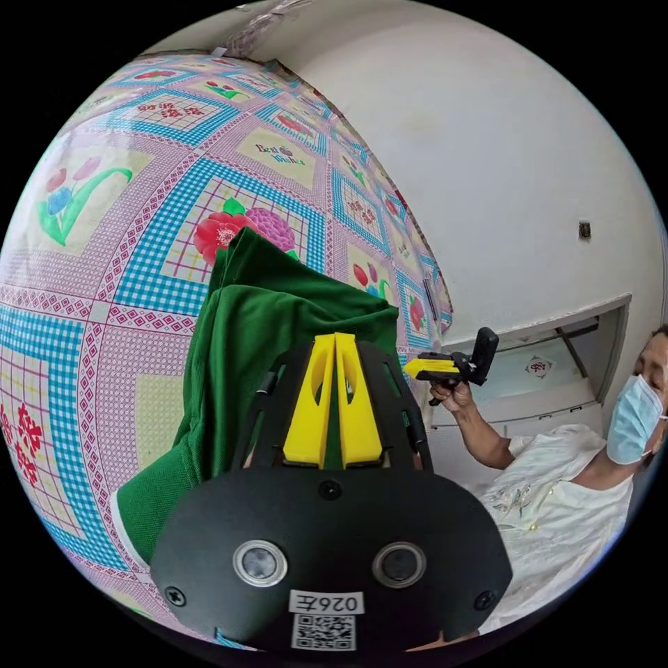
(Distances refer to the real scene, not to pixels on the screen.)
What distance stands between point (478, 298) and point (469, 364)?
36.74 inches

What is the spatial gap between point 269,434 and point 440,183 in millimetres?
1171

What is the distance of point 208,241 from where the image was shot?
0.589 ft

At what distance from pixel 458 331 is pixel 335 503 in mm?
1423

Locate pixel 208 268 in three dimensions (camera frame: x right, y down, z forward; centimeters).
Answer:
(-14.0, -7.8, 17.8)

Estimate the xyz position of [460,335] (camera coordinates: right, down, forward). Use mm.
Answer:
(862, -30, 1202)

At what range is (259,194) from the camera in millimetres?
245

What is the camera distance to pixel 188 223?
16.2cm

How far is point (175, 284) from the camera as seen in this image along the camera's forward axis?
149mm

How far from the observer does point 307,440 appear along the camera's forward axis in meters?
0.066

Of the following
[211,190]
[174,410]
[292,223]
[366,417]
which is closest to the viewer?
[366,417]

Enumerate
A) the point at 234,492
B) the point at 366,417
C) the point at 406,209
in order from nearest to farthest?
the point at 234,492 → the point at 366,417 → the point at 406,209

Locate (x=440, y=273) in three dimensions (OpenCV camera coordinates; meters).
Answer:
(0.607, -0.384, 1.006)

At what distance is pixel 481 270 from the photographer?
875 millimetres

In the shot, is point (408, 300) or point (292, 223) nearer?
point (292, 223)

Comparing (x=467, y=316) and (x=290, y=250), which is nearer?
(x=290, y=250)

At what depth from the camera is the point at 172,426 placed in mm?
125

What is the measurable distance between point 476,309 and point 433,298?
49.6 cm

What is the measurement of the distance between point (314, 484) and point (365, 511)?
0.054 feet

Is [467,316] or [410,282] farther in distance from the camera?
[467,316]

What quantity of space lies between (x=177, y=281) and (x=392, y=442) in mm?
221

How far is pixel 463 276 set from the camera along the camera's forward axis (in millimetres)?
953

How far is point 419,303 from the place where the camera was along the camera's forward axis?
669 mm
